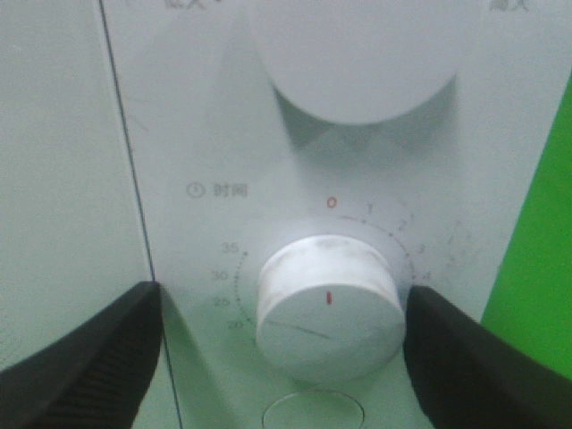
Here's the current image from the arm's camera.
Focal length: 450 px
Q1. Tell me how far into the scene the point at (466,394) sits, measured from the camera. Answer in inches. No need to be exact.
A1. 3 in.

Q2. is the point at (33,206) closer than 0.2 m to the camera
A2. Yes.

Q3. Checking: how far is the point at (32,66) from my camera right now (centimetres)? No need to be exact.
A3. Somewhere near 9 cm.

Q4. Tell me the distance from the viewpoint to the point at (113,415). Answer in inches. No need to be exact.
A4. Close to 3 in.

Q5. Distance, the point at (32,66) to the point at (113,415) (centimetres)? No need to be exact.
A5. Roughly 7 cm in a straight line.

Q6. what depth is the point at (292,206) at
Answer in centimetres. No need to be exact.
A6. About 11 cm.

